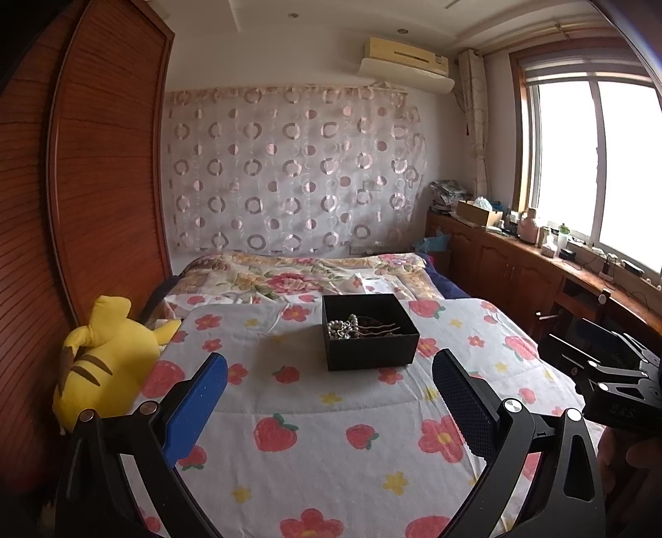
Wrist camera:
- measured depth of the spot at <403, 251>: 233.2 cm
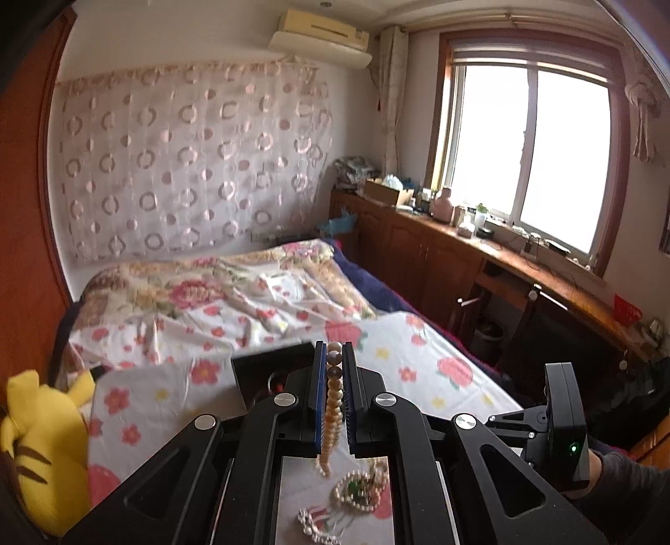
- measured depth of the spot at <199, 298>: 98.3 cm
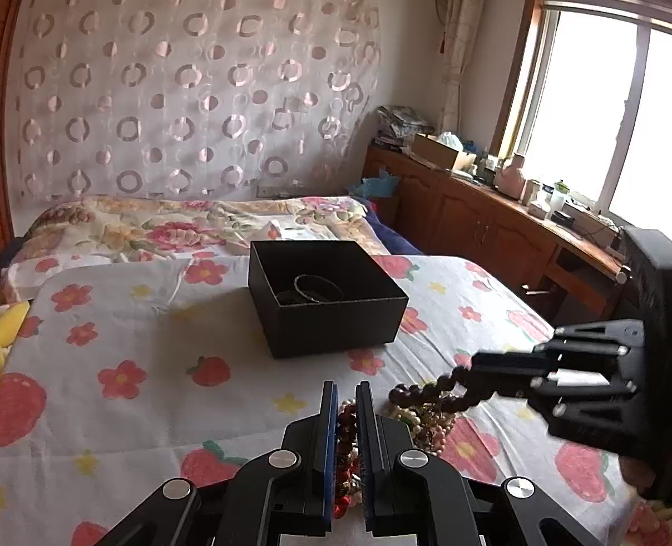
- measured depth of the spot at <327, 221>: 136.4 cm
